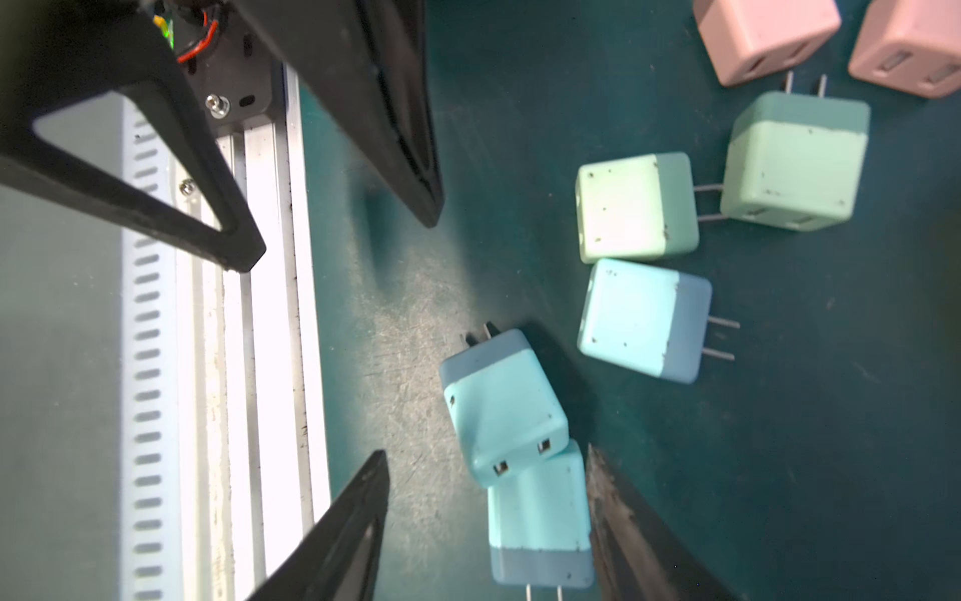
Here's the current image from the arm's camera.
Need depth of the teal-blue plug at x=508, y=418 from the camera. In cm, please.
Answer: 12.8
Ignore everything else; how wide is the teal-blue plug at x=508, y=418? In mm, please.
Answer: 40
